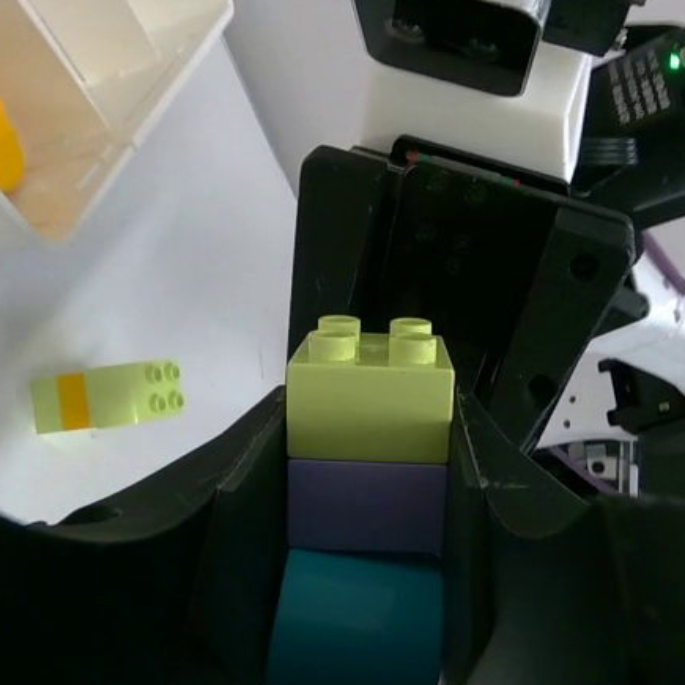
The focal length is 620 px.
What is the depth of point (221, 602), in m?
0.08
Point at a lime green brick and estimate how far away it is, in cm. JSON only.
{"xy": [369, 396], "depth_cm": 11.7}
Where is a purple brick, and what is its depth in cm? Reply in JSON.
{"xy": [347, 506], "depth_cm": 11.9}
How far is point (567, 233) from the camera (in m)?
0.15
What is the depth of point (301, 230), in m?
0.16
